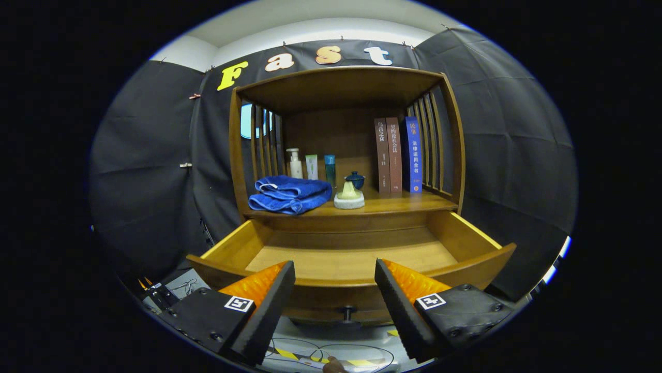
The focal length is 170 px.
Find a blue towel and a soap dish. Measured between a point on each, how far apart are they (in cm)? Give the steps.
Blue towel: pixel (290, 196), depth ≈ 38.6 cm
Soap dish: pixel (343, 203), depth ≈ 38.2 cm
Gap across the image ≈ 12.4 cm
Depth gap = 38.6 − 38.2 = 0.4 cm
Total distance = √(gap across the image² + depth gap²) = √(12.4² + 0.4²) = 12.4 cm
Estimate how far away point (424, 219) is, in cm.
44.4
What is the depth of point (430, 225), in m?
0.424
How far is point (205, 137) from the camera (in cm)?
94.2
